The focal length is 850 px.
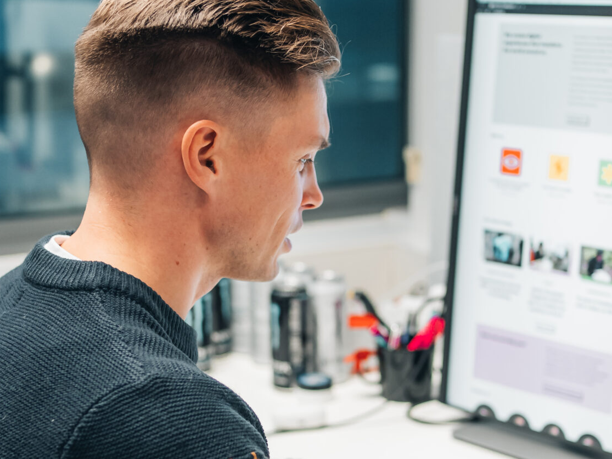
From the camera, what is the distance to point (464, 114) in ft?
4.62

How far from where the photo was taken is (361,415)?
4.99 feet

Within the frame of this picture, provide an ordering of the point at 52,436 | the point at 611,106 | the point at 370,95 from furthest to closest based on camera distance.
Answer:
the point at 370,95, the point at 611,106, the point at 52,436

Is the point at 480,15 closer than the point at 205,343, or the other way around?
the point at 480,15

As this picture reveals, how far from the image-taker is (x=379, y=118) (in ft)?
8.97

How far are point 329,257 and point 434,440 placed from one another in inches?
43.3

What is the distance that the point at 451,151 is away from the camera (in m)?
1.83

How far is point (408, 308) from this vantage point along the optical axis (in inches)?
67.7

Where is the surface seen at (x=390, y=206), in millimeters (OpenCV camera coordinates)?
(268, -72, 2697)

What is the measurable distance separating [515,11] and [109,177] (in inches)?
30.1

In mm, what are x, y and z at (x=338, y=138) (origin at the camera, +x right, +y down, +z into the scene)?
(106, -291, 2736)

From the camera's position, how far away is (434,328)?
1.58 m

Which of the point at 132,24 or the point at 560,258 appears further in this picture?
the point at 560,258

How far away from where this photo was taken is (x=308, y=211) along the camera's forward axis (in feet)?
8.41

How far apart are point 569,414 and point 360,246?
127 cm

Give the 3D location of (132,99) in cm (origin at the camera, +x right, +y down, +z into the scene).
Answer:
(-17, -13, 85)

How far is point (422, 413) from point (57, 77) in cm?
145

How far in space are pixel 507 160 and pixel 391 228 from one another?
51.1 inches

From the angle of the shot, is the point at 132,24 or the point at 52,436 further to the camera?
the point at 132,24

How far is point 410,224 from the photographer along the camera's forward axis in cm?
263

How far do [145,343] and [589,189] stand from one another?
0.78m

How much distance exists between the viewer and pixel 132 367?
716 mm

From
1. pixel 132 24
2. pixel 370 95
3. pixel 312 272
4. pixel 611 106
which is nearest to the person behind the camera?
pixel 132 24
